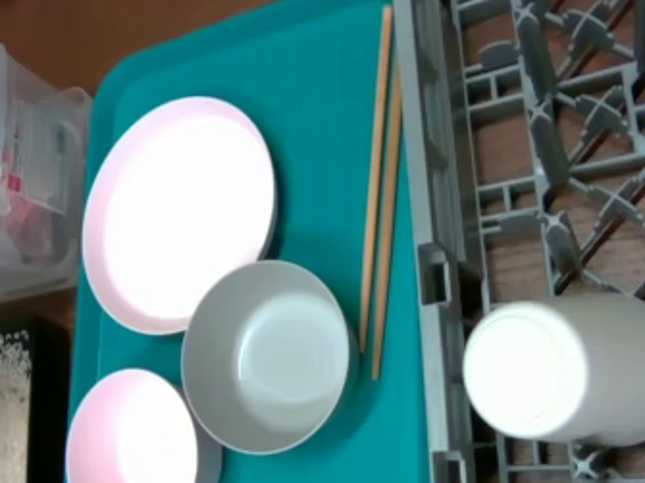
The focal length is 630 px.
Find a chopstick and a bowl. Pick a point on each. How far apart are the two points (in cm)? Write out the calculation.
Chopstick: at (382, 81), depth ≈ 42.0 cm
Bowl: at (270, 360), depth ≈ 43.1 cm
Gap across the image ≈ 20.3 cm
Depth gap = 43.1 - 42.0 = 1.1 cm
Total distance = √(gap across the image² + depth gap²) = √(20.3² + 1.1²) = 20.3 cm
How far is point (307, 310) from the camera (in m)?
0.419
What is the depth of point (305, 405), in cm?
41.3
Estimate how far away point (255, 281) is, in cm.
41.3
